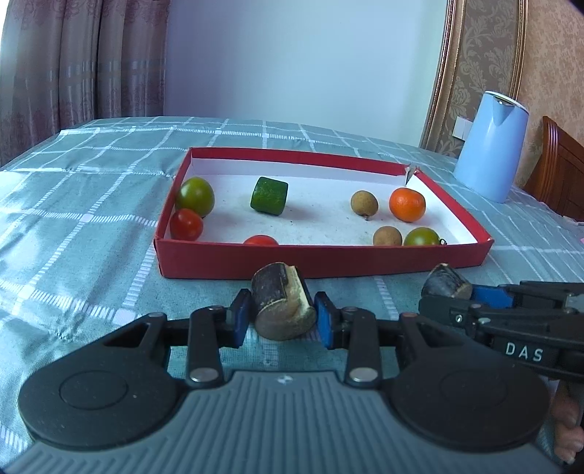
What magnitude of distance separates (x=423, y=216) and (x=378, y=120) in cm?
89.0

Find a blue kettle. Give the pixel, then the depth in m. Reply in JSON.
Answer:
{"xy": [491, 146], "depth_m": 0.428}

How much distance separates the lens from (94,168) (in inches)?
11.81

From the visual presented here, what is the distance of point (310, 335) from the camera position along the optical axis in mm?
152

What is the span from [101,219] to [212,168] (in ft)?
0.485

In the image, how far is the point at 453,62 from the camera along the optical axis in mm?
750

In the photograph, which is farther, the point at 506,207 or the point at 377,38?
the point at 377,38

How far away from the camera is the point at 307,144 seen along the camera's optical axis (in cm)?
49.1

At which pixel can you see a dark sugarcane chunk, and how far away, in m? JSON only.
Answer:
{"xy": [282, 306], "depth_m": 0.130}

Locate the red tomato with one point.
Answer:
[260, 240]

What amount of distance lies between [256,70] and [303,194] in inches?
38.95

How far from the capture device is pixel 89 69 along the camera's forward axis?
0.622 m

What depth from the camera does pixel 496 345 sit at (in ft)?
0.312

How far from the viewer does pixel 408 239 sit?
22.6cm

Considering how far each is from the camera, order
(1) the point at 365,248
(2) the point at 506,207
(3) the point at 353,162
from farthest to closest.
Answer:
(2) the point at 506,207, (3) the point at 353,162, (1) the point at 365,248

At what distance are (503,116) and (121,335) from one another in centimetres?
64.9

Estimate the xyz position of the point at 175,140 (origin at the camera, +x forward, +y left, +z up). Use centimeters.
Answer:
(42.0, 18.6, 15.5)

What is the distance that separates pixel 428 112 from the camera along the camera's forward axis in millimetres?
891

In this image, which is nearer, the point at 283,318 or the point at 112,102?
the point at 283,318

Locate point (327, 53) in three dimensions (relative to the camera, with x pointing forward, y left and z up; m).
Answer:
(0.938, -0.177, 0.736)
